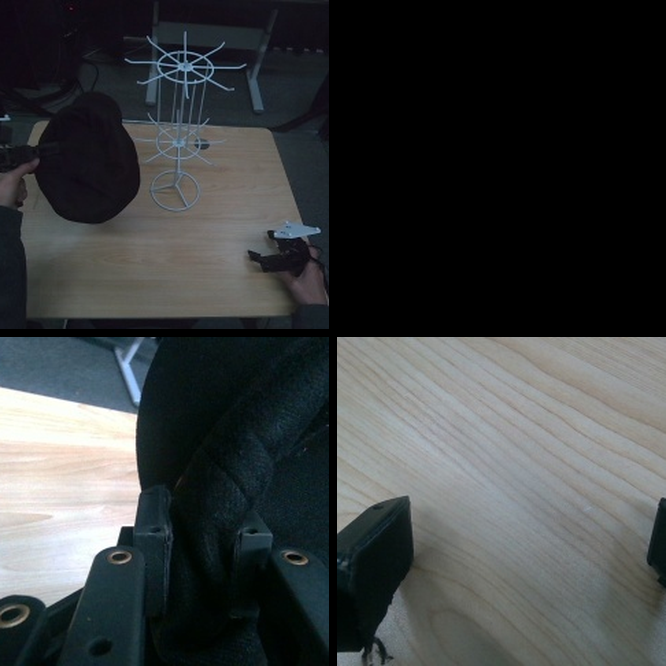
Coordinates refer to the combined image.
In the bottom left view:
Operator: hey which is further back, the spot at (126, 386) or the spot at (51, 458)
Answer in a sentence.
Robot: When the spot at (126, 386) and the spot at (51, 458) are compared by camera distance, the farther is the spot at (126, 386).
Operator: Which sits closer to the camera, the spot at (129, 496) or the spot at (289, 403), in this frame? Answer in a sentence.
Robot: Between the spot at (129, 496) and the spot at (289, 403), the one closer to the camera is the spot at (289, 403).
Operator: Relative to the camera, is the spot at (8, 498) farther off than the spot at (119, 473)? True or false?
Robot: false
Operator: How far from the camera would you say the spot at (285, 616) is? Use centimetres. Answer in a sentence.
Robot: Looking through the camera, the spot at (285, 616) is about 6.3cm away.
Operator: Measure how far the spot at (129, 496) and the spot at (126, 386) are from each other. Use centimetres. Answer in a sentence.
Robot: As the crow flies, the spot at (129, 496) to the spot at (126, 386) is 148.0cm.
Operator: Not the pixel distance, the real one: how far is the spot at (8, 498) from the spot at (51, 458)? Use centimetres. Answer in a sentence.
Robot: A string stretched from the spot at (8, 498) to the spot at (51, 458) would measure 8.2cm.
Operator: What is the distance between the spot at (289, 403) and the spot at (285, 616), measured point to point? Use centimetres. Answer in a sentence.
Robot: The segment joining the spot at (289, 403) and the spot at (285, 616) has a length of 5.4cm.
